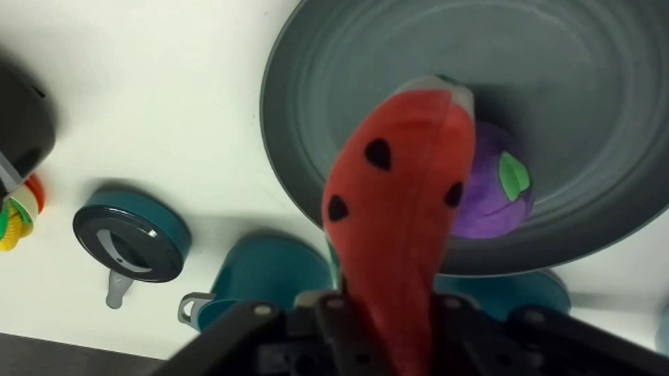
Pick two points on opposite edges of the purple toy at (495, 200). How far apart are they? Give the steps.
True size ≈ 5.7 cm
Edge pixels: (487, 238), (511, 136)
Size in pixels = √((511 − 487)² + (238 − 136)²) = 105 px
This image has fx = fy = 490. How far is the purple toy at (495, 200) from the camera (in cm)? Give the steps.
Depth = focal length × true size / size in pixels = 490 × 5.7 / 105 = 26.6 cm
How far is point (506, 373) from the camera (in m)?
0.09
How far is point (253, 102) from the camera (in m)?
0.35
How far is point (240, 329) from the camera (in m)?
0.11
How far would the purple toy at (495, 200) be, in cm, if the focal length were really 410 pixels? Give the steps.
Depth = focal length × true size / size in pixels = 410 × 5.7 / 105 = 22.3 cm
